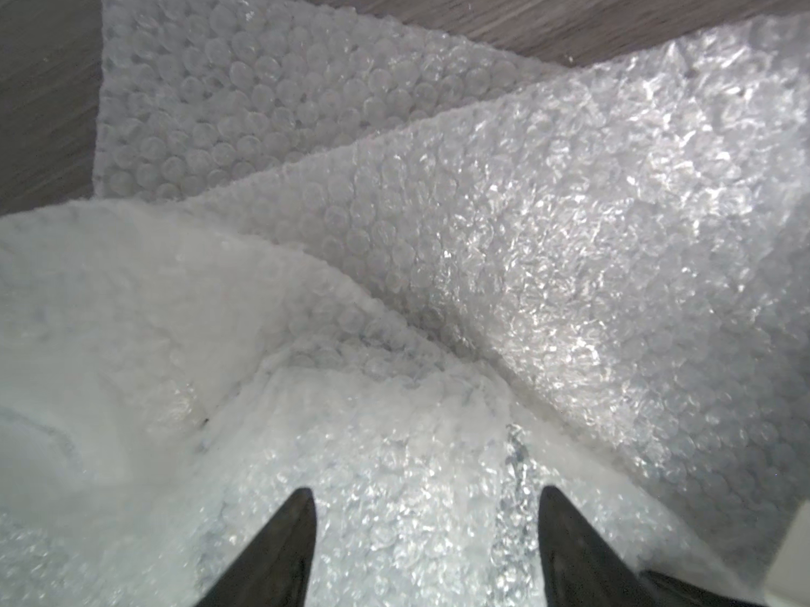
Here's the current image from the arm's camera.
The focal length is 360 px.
The bubble wrap at column 588, row 237 sideways from the fingers: how far, in meters?
right: 0.065
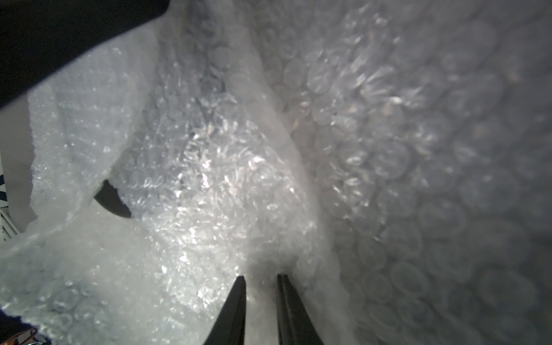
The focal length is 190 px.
The bubble wrap at column 330, row 145 sideways from the fingers: how far, in meters?
right: 0.022
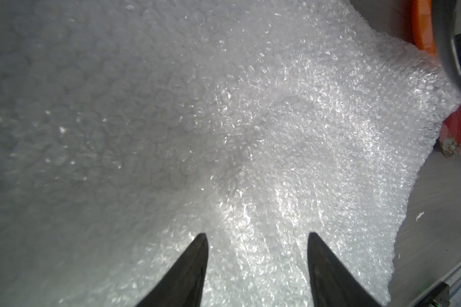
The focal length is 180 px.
The bubble wrap at column 238, row 117 sideways from the fingers: how far, in meters?
left: 0.010
